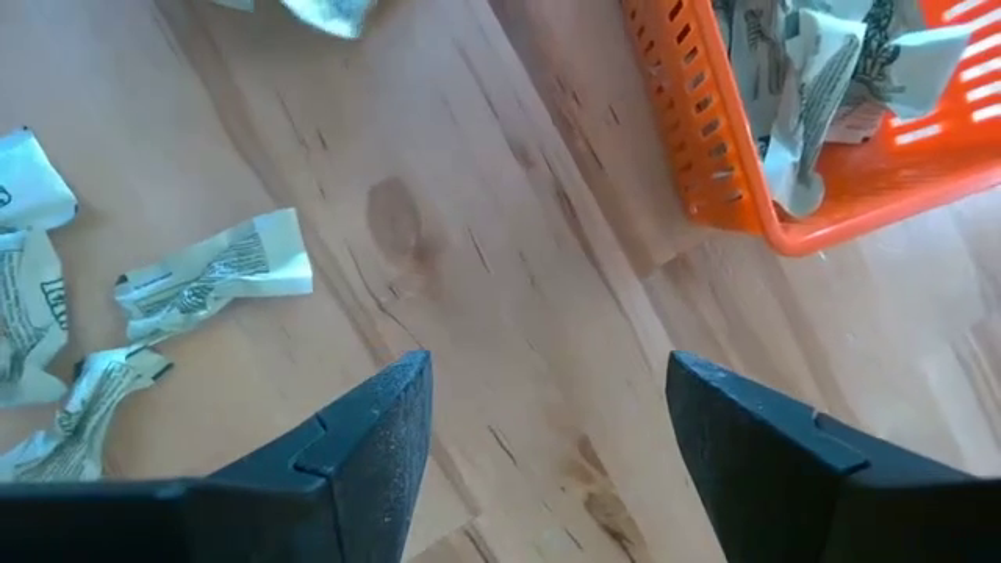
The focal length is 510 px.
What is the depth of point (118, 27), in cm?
16.2
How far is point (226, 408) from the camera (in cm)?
16.3
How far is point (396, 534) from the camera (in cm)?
8.3
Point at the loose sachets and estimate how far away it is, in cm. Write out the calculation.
Location: (211, 274)
Edge pixels: (119, 307), (304, 247)
Apparent size = sqrt((304 - 119)^2 + (307 - 247)^2) = 194 px
Actual size: about 5.8 cm
Distance from the camera = focal length * actual size / apparent size = 510 * 5.8 / 194 = 15.2 cm
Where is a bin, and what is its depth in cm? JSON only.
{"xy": [735, 141], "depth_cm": 13.7}
